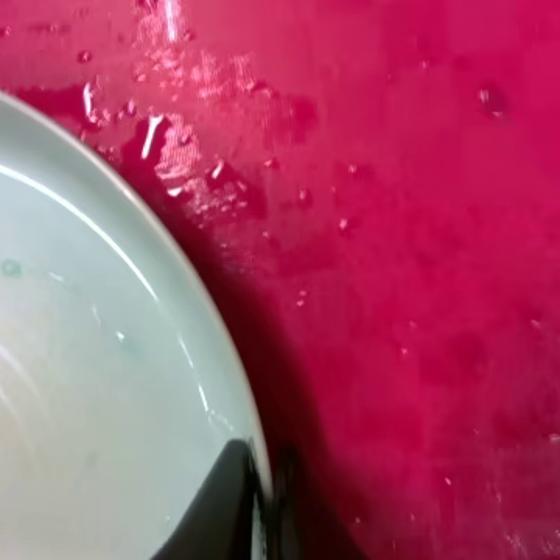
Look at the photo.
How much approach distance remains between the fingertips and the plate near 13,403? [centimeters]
1.4
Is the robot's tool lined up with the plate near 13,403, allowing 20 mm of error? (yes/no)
no
